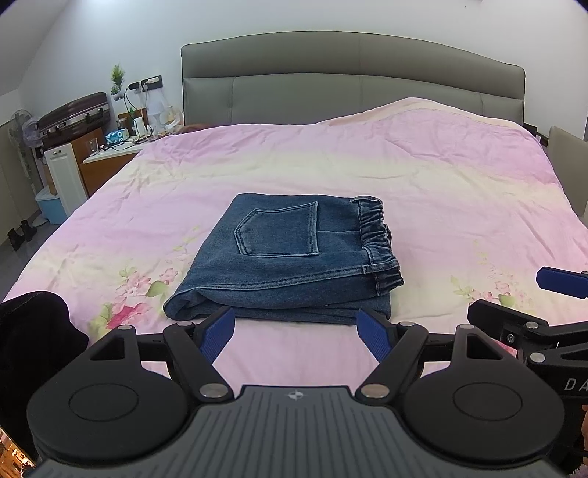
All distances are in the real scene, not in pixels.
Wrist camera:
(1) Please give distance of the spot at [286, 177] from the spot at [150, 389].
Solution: 72.6 centimeters
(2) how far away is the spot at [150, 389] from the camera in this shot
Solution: 5.5 centimeters
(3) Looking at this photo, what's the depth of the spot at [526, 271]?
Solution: 41.4 centimeters
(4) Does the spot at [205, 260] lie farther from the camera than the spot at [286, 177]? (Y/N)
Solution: N
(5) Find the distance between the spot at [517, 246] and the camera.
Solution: 48.4 centimeters
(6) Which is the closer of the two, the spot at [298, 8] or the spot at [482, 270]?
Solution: the spot at [482, 270]
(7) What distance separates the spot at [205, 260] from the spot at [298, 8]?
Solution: 155.3 centimeters
